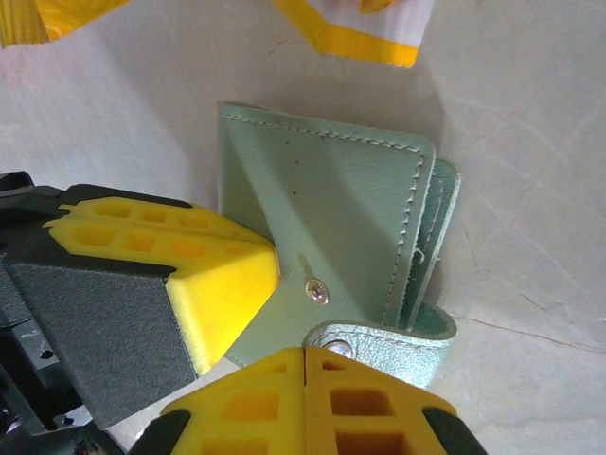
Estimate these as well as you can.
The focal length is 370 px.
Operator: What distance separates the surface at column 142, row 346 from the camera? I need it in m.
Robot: 0.097
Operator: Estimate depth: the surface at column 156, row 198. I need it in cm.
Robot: 13.1
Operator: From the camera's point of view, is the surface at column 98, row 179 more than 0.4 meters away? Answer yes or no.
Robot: no
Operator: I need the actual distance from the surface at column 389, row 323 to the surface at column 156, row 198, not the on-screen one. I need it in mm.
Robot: 88
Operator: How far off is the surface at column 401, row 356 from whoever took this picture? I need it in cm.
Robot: 9.8
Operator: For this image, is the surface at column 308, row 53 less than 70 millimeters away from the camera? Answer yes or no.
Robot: no
